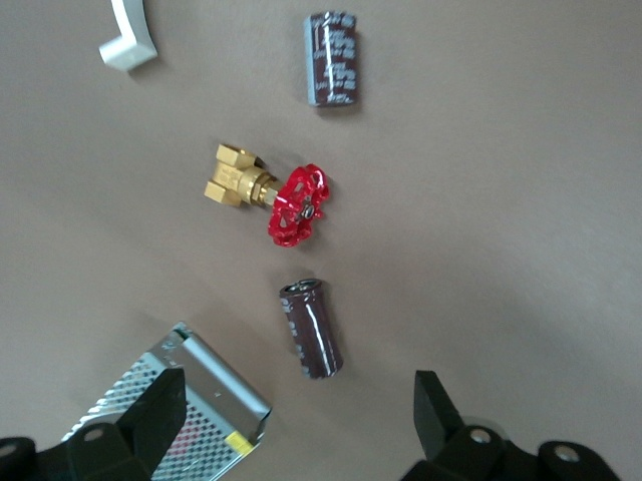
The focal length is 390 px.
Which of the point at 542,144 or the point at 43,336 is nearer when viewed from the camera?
the point at 542,144

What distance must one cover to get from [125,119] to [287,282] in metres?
0.16

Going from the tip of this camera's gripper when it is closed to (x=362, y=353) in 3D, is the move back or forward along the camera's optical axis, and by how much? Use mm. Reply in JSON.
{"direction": "forward", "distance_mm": 116}

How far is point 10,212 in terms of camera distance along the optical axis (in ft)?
0.95

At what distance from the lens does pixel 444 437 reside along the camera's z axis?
113 mm

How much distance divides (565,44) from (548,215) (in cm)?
9.9

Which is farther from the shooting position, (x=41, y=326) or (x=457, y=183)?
(x=41, y=326)

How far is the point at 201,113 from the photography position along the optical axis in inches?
10.06

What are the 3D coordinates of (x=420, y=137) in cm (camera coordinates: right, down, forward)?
(6.0, -6.7, 24.2)

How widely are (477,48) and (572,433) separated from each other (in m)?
0.27

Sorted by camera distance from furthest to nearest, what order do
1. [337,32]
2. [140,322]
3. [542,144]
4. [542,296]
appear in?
[140,322]
[542,296]
[542,144]
[337,32]

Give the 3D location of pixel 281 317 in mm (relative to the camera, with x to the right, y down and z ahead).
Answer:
(-31, 53, 282)

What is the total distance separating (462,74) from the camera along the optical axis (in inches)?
9.08

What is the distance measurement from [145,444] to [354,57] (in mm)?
208

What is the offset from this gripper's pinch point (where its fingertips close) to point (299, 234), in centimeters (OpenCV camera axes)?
(-0.5, -6.8, 7.5)

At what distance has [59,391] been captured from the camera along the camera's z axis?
0.32 m

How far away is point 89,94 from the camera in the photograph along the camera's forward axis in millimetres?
262

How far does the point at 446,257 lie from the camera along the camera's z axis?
0.841ft

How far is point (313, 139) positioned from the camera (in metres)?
0.25

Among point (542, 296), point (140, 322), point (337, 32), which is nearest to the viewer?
point (337, 32)

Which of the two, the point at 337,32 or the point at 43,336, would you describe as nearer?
the point at 337,32

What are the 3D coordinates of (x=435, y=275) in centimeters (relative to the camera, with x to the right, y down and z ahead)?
(7.5, 2.0, 26.0)

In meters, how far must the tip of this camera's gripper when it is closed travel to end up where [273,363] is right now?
0.13

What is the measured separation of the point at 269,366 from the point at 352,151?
0.551ft

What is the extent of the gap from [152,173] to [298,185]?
0.12 m

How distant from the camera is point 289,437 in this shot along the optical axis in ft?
1.00

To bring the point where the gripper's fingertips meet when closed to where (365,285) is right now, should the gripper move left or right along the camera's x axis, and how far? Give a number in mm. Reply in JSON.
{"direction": "right", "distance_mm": 39}
